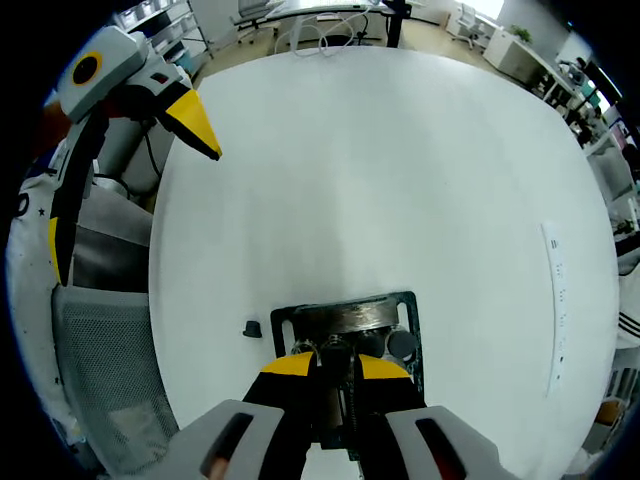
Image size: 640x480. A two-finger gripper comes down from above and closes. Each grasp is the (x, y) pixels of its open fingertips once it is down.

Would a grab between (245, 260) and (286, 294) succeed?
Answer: No

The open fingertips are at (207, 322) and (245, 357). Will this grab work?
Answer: No

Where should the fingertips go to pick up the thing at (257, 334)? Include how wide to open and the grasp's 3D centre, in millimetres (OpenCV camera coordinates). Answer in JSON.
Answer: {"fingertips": [[247, 352], [262, 302]], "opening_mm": 55, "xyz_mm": [-74, 72, 189]}

